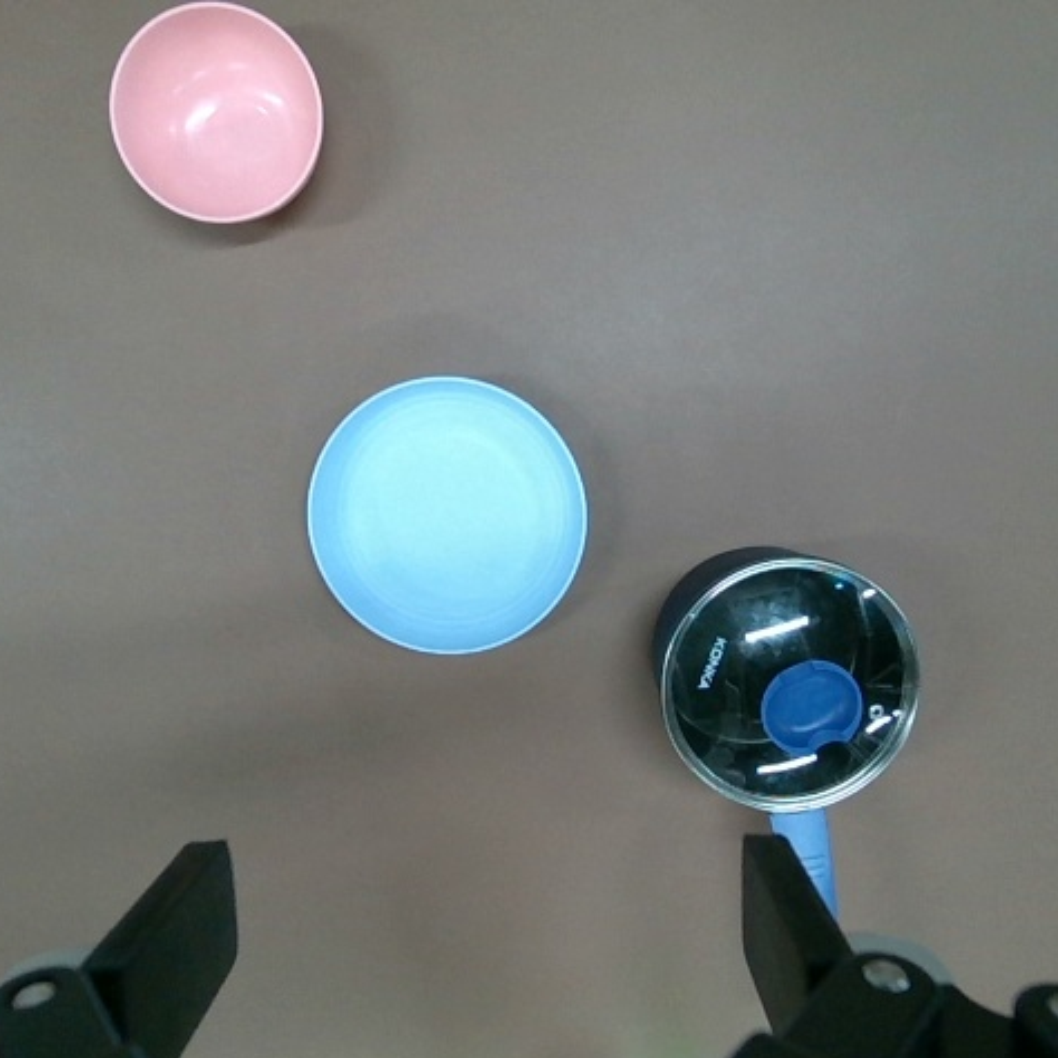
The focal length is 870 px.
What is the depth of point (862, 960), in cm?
10.8
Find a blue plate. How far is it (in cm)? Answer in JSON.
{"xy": [447, 514], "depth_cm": 63.7}
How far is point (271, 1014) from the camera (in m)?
0.681
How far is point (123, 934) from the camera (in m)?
0.118
